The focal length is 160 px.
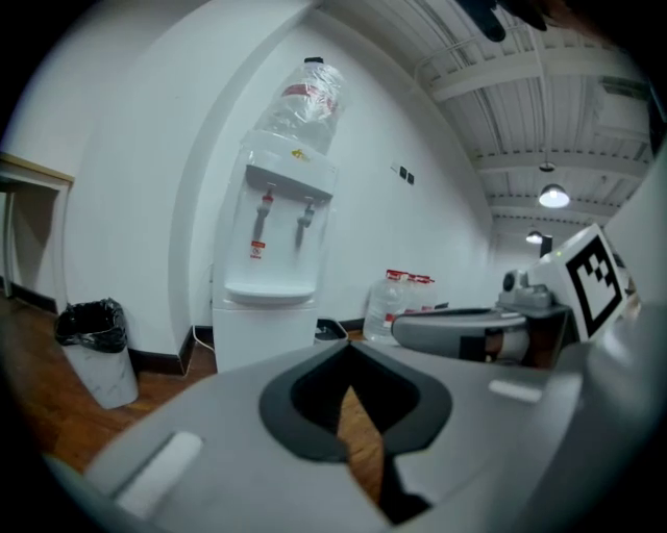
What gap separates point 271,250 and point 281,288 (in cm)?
10.3

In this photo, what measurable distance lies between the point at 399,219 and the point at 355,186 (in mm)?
470

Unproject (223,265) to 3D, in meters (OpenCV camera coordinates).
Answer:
(-0.246, 0.003, 0.302)

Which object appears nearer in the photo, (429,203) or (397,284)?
(397,284)

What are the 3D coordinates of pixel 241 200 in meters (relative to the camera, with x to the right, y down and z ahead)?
(-0.214, -0.146, 0.311)

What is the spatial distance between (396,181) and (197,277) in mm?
1415

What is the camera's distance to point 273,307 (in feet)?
1.234

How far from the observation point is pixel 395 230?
1160mm

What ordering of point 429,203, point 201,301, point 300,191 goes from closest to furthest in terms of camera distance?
point 300,191 → point 201,301 → point 429,203

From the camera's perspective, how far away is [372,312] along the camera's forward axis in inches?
39.77

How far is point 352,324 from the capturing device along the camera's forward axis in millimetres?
1050

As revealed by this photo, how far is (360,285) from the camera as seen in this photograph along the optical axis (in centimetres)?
104.5

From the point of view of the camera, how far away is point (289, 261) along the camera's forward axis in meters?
0.415

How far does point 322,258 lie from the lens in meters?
0.442

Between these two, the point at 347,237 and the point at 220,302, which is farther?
the point at 347,237

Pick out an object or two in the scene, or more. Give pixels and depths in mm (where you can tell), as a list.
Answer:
- clear upturned bottle (305, 98)
- black bag (107, 338)
- white cabinet door (261, 331): 369 mm
- white floor-standing water dispenser (274, 260)
- white cable (194, 340)

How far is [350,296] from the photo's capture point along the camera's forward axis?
101.5 cm
